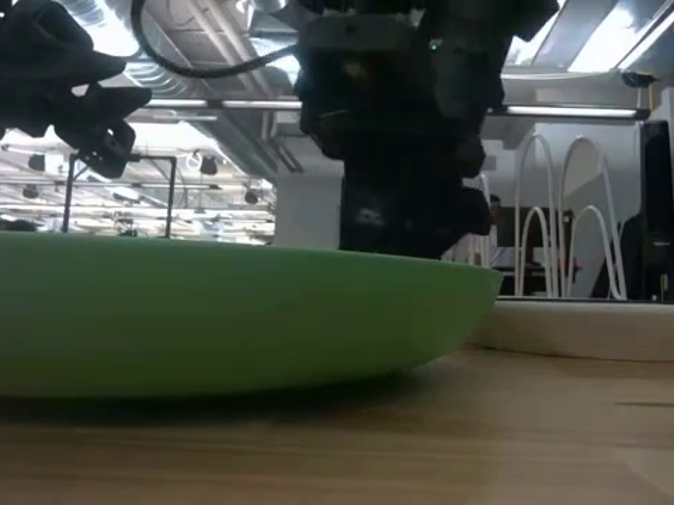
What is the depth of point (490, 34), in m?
0.254
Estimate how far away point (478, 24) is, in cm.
25.1
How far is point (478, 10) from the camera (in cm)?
25.3
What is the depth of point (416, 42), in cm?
17.3
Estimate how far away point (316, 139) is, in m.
0.295
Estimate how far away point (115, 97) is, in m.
0.363
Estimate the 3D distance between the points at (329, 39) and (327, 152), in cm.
12.6
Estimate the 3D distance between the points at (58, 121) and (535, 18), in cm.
37.6
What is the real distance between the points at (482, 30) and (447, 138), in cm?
6.1
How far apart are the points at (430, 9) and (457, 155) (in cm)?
8.5
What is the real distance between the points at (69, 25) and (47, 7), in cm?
2.0
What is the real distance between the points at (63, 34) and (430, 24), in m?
0.329
